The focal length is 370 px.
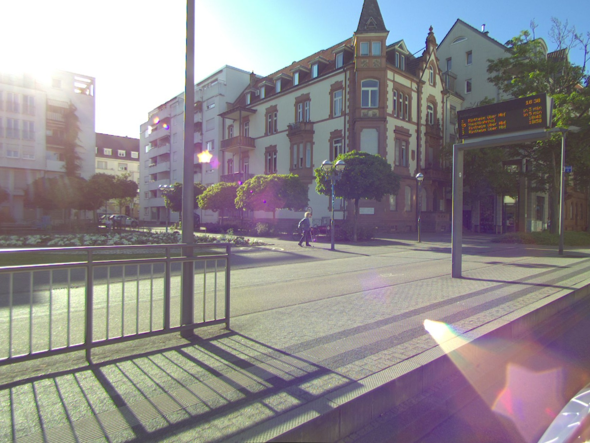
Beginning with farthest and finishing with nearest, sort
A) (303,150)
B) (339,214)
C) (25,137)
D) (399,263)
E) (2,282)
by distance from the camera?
(25,137) → (303,150) → (339,214) → (399,263) → (2,282)

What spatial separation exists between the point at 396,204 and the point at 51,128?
44.3m

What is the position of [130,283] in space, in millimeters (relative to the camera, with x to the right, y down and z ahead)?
(-3593, 1308, 7962)

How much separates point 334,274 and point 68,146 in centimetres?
4651

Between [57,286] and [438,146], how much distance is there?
34515 mm

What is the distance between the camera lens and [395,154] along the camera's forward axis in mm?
30932

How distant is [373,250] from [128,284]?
10906 mm

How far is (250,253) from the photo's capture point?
1373cm

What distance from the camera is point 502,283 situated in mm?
6755

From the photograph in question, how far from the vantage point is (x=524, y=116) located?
6945 mm

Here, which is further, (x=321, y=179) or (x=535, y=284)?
(x=321, y=179)

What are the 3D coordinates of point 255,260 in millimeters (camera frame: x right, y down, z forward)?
(-1309, 1240, 12143)

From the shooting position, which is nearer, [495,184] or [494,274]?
[494,274]

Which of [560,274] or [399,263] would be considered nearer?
[560,274]

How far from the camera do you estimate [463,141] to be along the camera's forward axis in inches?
308

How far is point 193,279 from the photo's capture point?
830 cm

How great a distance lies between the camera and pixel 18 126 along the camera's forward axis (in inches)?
1610

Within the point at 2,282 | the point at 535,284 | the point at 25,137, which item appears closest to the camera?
the point at 535,284

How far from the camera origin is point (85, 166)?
1813 inches

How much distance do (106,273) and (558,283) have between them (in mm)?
9884

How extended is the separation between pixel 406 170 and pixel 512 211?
61.9 feet

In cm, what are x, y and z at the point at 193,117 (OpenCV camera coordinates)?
(-109, -107, 390)

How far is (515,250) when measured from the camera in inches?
574
